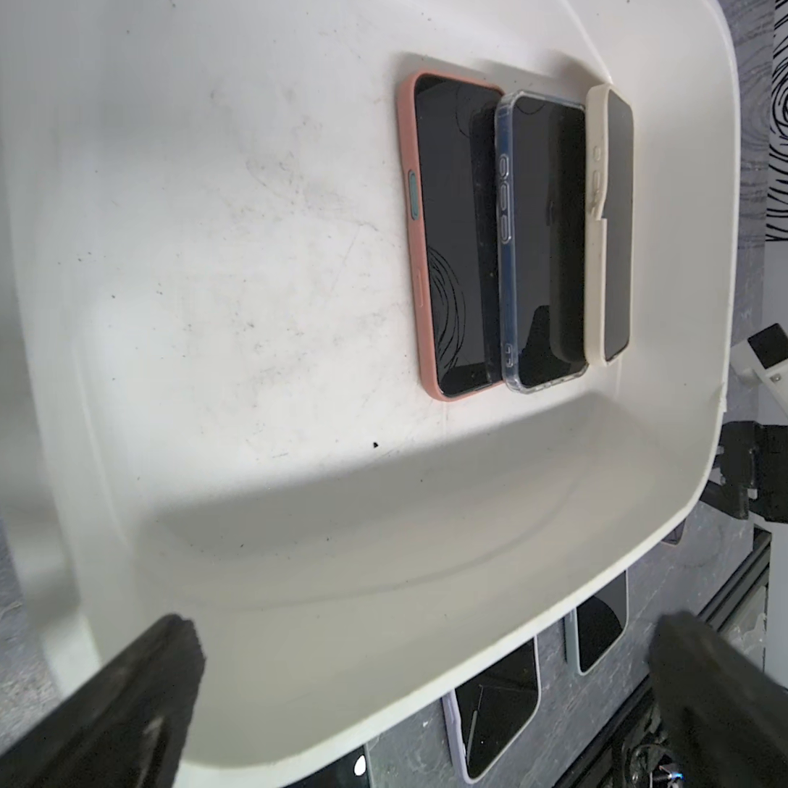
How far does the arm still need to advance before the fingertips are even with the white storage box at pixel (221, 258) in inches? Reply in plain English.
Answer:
Only counting the approach direction, the white storage box at pixel (221, 258) is forward of the fingertip plane by 4.6 inches.
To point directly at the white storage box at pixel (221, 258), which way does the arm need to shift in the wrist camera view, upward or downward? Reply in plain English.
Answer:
Seen from the hand camera, aiming at the white storage box at pixel (221, 258) calls for a shift up.
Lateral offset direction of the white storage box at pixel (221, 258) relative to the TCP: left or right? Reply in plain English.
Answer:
Relative to the gripper, the white storage box at pixel (221, 258) is on the left.
